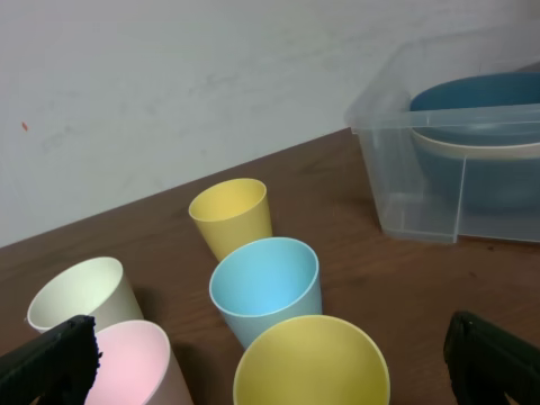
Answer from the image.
I'd like the distance from the camera to the spot at (327, 91). Give it in centimetres.

65.0

The spot at (159, 38) to the spot at (482, 263), how far (centimetres)?

52.3

Quick check: how far is the spot at (127, 61) from the spot at (24, 105) (centimetres)?

17.2

Where along the depth axis is the spot at (159, 38), counting from the camera (centimetres)?

55.3

